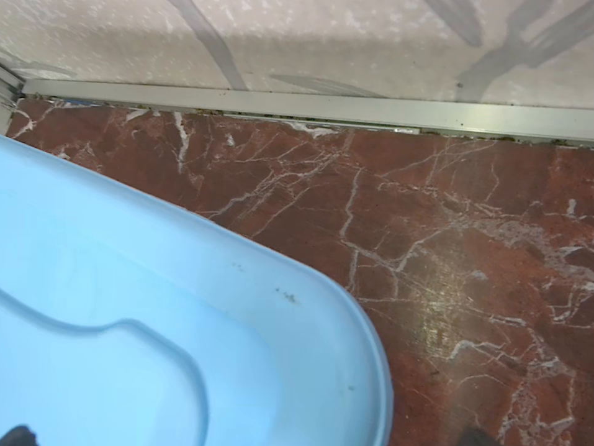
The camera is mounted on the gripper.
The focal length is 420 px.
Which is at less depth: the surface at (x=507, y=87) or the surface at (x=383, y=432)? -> the surface at (x=383, y=432)
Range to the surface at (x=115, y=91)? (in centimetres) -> about 47.5 cm
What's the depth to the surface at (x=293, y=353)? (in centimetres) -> about 12.4 cm
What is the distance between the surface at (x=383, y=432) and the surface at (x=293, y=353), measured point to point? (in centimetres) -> about 3.0 cm
